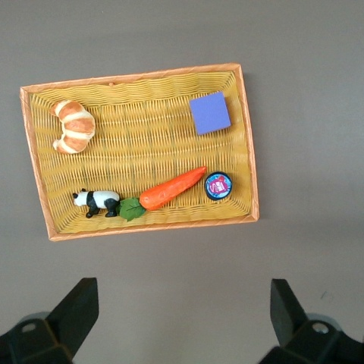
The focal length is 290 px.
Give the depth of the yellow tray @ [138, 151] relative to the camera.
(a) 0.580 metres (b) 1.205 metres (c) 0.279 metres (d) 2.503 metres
a
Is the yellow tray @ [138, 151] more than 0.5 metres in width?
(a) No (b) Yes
a
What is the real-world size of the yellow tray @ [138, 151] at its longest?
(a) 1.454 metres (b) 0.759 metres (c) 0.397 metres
c
